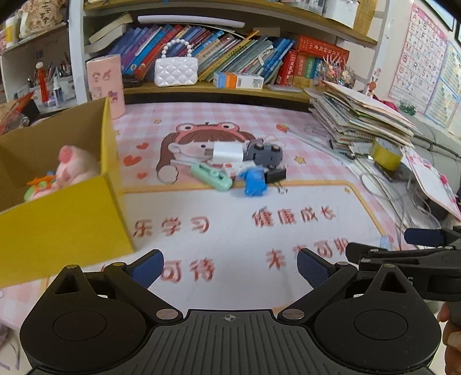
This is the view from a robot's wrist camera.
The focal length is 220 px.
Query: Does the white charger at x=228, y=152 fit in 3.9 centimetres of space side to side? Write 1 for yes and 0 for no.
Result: 0
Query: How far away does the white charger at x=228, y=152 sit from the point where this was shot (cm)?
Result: It's about 35.9 centimetres away.
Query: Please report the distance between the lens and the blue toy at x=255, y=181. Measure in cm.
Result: Somewhere near 31.9 centimetres.
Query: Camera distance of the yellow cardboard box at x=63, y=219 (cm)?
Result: The yellow cardboard box at x=63, y=219 sits about 15.1 centimetres away.
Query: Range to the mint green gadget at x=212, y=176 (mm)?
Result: Depth: 326 millimetres.
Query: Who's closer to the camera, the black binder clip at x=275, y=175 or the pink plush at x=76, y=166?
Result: The pink plush sits closer.
